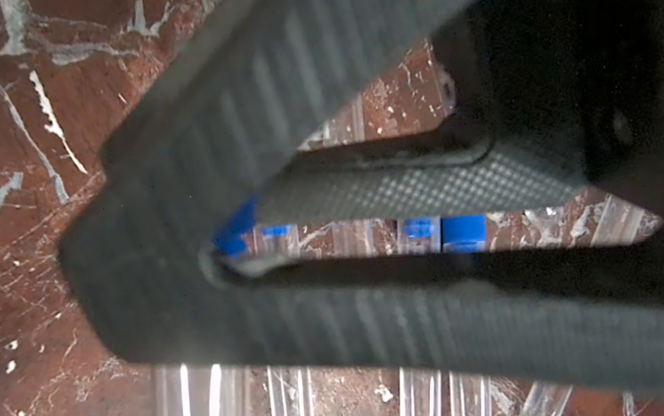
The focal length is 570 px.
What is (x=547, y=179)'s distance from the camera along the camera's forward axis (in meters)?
0.107

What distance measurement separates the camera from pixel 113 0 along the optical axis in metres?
0.182

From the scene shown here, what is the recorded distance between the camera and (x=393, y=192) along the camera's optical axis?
101mm

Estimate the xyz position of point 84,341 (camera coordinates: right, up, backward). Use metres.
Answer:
(-0.077, -0.039, -0.163)

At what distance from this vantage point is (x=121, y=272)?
0.175ft

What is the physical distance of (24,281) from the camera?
6.12 inches

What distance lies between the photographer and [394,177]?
0.329 feet

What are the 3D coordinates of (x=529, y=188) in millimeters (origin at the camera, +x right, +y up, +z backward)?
(32, 2, -107)

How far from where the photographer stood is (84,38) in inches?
6.90

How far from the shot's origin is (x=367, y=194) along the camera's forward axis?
0.100m

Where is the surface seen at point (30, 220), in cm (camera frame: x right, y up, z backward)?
(-9.1, -0.3, -15.9)

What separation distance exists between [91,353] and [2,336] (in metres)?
0.027

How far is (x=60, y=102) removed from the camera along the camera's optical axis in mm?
169
